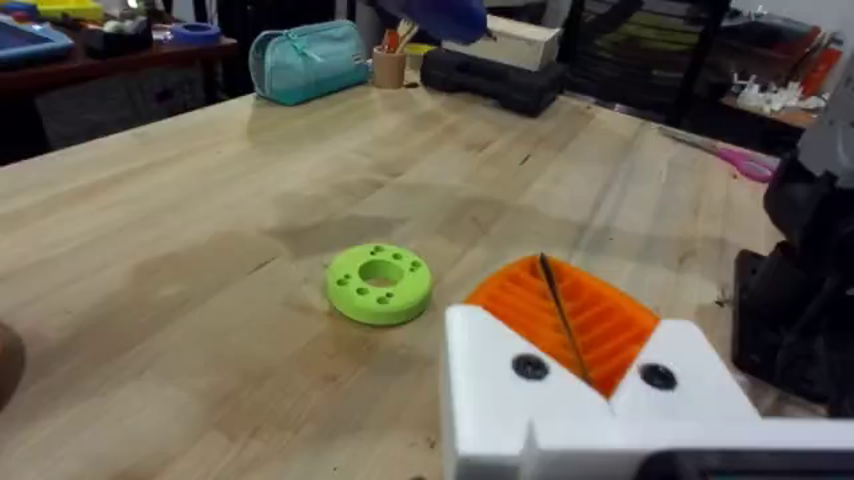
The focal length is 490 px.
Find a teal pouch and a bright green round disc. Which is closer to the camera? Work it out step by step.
Teal pouch: pixel (307, 59), depth ≈ 72.7 cm
Bright green round disc: pixel (378, 274), depth ≈ 42.6 cm
Compare the depths: 42.6 < 72.7
Closer: bright green round disc
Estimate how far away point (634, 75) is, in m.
1.48
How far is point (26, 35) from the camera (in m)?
1.00
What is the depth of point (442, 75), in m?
0.86
